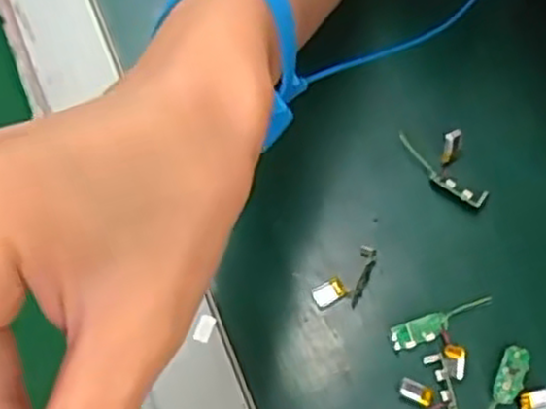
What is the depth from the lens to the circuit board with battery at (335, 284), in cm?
36.0
